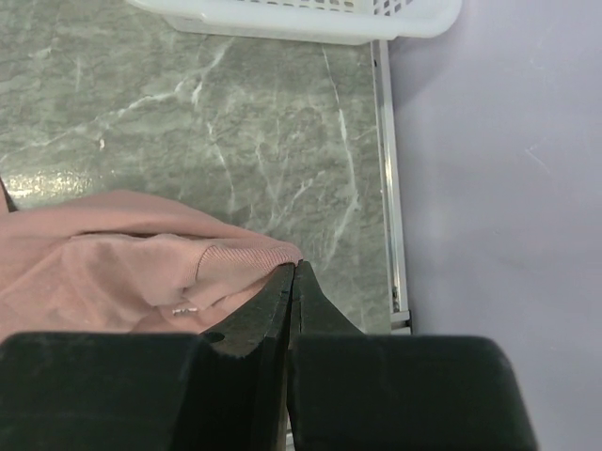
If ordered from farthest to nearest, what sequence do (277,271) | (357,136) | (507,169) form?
(357,136) → (507,169) → (277,271)

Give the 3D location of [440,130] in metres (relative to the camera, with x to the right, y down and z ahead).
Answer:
(0.130, -0.092, 0.362)

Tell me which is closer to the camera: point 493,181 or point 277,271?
point 277,271

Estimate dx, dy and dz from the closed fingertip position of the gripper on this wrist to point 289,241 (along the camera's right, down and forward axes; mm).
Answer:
(-13, -1, 210)

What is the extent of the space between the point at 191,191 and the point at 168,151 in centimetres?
4.0

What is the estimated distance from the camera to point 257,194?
0.35 metres

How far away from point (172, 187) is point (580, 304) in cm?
32.7

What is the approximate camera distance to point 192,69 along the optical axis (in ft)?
1.09

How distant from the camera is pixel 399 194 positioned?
0.41 m

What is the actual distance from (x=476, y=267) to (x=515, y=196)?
0.08m

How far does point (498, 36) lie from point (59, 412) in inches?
13.64

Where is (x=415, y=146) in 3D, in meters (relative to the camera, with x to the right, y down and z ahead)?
(0.117, -0.085, 0.404)

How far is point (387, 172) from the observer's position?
1.293 feet

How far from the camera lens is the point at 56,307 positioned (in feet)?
0.76

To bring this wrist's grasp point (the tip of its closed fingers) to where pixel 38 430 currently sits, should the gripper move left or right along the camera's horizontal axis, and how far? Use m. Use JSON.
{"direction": "left", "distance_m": 0.016}

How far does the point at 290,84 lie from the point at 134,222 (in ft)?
0.71

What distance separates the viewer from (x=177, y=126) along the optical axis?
329 millimetres

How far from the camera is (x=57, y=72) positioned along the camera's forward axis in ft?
0.99

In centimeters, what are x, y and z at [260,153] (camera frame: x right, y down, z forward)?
(-4.6, -6.6, 35.0)

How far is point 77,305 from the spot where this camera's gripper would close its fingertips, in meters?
0.16

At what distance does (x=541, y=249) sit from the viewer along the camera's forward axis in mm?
271

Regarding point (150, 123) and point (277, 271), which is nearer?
point (277, 271)

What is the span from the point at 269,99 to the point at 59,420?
352mm

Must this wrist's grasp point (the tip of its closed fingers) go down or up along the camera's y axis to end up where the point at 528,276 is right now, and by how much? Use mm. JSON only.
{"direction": "down", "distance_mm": 23}

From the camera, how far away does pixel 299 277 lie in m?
0.12

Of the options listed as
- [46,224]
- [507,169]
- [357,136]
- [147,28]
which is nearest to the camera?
[46,224]

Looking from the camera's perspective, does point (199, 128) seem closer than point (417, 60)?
Yes
